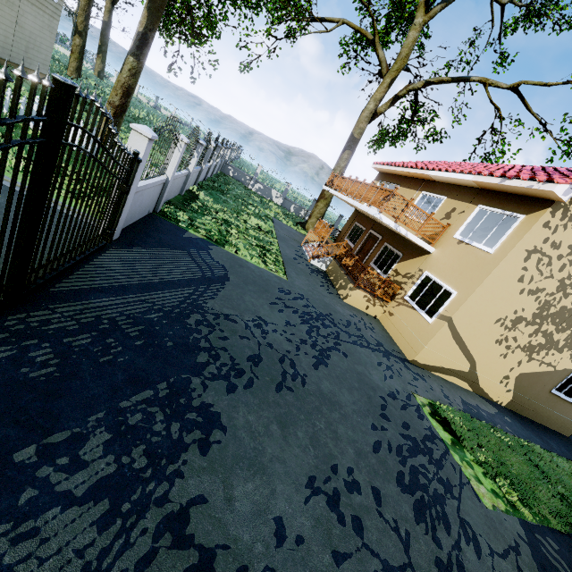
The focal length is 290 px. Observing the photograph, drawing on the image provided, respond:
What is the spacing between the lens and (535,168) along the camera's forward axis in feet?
37.8

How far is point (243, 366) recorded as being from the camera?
5277 millimetres

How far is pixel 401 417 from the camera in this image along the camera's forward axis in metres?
6.74

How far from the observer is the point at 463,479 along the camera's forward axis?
5.95 m

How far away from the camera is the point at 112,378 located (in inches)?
146

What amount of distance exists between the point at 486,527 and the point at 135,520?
5924 mm

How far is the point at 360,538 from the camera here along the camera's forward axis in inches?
144

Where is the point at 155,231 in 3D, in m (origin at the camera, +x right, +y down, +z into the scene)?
(-3.78, -1.59, 8.25)

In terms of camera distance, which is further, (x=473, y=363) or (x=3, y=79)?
(x=473, y=363)

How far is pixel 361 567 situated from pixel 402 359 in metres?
7.56

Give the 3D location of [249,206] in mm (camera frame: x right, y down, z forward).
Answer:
(-2480, -5419, 19594)

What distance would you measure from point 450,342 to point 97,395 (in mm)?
10486

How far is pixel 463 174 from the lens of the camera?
11.2 m

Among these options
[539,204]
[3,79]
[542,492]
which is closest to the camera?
[3,79]

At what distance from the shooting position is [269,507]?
3391 millimetres

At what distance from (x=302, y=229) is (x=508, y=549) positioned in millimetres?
21181

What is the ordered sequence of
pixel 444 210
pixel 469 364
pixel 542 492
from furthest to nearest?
1. pixel 444 210
2. pixel 469 364
3. pixel 542 492

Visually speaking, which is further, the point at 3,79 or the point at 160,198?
the point at 160,198

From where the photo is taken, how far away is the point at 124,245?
6688 mm

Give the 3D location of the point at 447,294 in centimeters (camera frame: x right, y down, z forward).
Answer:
(577, 30, 1023)

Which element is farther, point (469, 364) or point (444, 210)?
point (444, 210)

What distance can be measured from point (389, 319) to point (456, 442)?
227 inches

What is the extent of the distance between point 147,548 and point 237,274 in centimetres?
676
